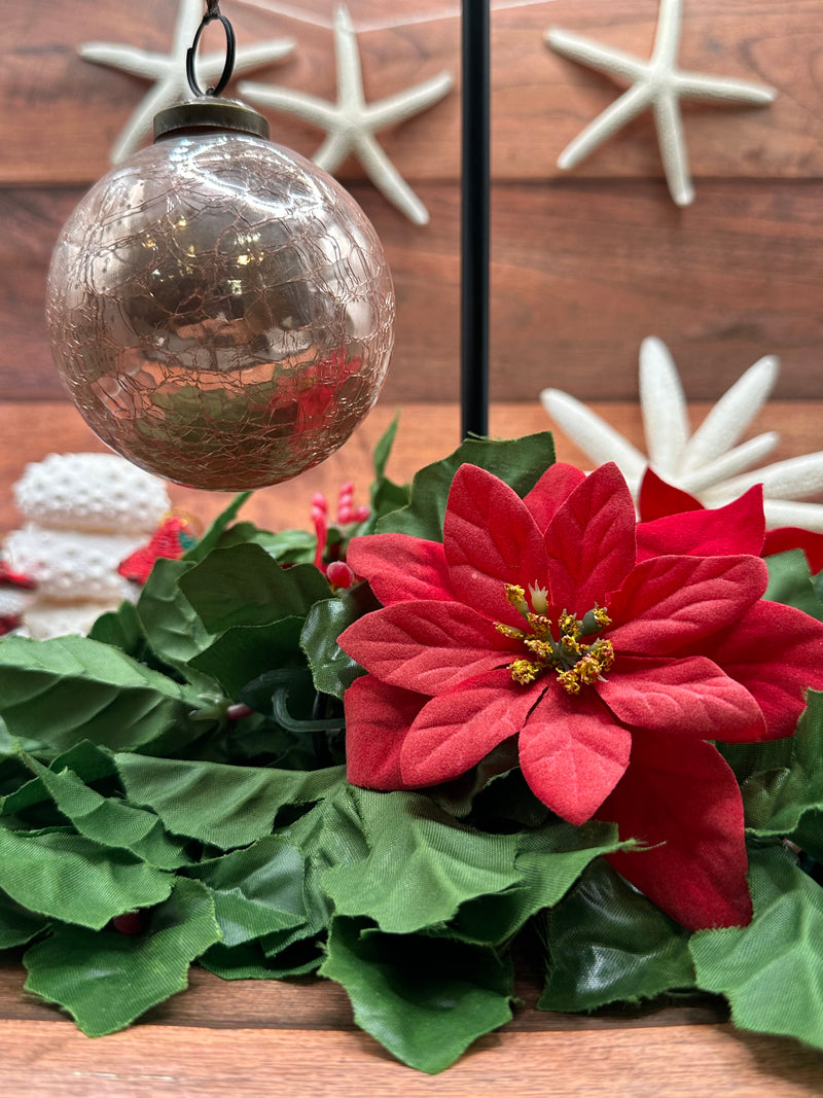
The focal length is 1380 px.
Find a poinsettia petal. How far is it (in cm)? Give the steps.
Location: (685, 830)
Edges: (652, 734), (713, 924)
Apparent span = √((713 - 652)² + (924 - 734)²) = 200 px
Actual span ≈ 4.4 cm
Distance = focal length · actual span / apparent span = 1380 · 4.4 / 200 = 30.4 cm
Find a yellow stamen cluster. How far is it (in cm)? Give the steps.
Location: (559, 648)
Edges: (506, 599), (606, 672)
Apparent span = √((606 - 506)² + (672 - 599)²) = 124 px
Actual span ≈ 2.9 cm
Distance = focal length · actual span / apparent span = 1380 · 2.9 / 124 = 32.3 cm
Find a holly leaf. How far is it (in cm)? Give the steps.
Location: (220, 795)
Edges: (127, 790), (334, 790)
Apparent span = 334 - 127 = 207 px
Actual span ≈ 5.1 cm
Distance = focal length · actual span / apparent span = 1380 · 5.1 / 207 = 34.0 cm
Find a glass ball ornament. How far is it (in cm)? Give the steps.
Location: (220, 305)
Edges: (184, 107), (253, 486)
Apparent span = √((253 - 184)² + (486 - 107)²) = 385 px
Actual span ≈ 8.9 cm
Distance = focal length · actual span / apparent span = 1380 · 8.9 / 385 = 31.9 cm
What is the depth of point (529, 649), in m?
0.327
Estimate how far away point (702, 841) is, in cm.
30.3
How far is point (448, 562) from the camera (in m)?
0.335
